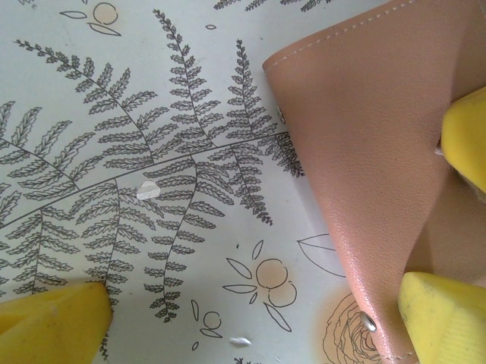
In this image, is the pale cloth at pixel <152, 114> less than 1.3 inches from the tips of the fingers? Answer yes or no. no
